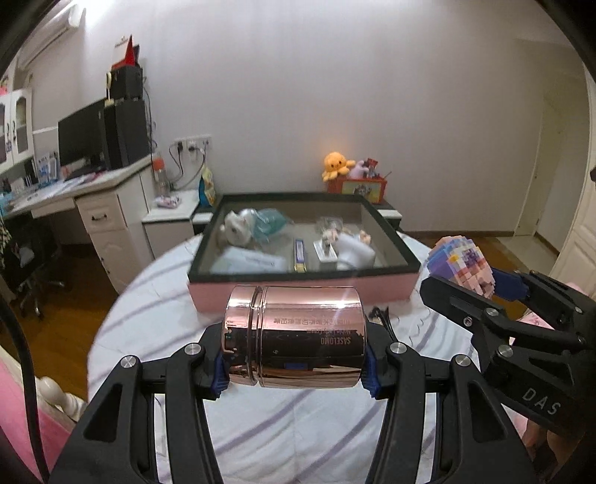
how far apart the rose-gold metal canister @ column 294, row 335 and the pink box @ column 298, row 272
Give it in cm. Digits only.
16.0
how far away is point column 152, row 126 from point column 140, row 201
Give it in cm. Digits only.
50.7
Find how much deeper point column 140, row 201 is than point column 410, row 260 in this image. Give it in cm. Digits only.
74.0
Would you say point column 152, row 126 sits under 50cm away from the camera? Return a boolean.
false
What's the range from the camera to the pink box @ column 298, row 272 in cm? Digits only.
23.6
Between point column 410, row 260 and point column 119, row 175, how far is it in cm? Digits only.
112.5
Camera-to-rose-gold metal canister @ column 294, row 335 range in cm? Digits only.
7.6
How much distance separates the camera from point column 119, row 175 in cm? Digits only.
78.4
